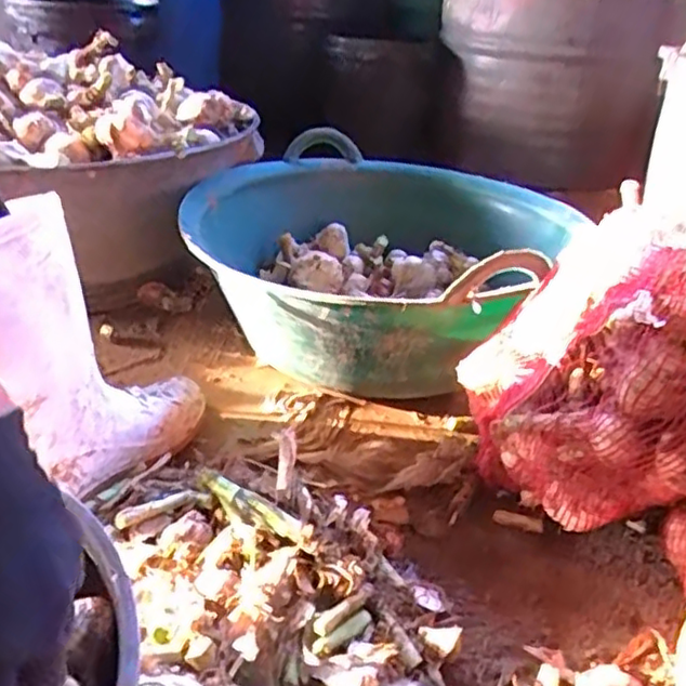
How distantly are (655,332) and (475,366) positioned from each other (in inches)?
8.68

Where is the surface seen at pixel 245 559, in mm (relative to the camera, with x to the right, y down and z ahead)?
(-78, 173, 554)

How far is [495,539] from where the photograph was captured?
25.98 inches

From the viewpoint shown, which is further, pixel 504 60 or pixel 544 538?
pixel 504 60

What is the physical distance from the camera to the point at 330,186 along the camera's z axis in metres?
1.127

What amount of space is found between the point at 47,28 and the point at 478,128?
995 millimetres

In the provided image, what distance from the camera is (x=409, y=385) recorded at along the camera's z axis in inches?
32.42

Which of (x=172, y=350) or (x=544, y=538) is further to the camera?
(x=172, y=350)

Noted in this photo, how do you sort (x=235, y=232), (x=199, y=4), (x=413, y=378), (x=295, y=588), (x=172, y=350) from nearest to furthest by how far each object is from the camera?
1. (x=295, y=588)
2. (x=413, y=378)
3. (x=172, y=350)
4. (x=235, y=232)
5. (x=199, y=4)

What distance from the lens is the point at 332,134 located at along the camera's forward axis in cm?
112.2

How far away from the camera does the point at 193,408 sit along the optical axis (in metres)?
0.744

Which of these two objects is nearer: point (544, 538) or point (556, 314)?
point (544, 538)

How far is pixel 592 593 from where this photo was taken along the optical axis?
2.022 ft

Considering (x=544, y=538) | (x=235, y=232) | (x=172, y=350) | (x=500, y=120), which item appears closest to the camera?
(x=544, y=538)

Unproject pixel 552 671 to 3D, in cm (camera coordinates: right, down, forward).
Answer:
(16.1, 25.2, 53.4)

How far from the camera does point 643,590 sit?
629mm

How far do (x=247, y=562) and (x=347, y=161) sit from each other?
0.750m

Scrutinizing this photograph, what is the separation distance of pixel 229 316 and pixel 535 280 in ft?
1.451

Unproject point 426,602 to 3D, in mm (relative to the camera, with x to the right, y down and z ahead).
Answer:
(70, 216, 579)

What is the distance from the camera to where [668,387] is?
1.571 ft

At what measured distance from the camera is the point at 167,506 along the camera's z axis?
0.617 m

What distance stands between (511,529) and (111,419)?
394mm

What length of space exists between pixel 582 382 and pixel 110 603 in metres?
0.391
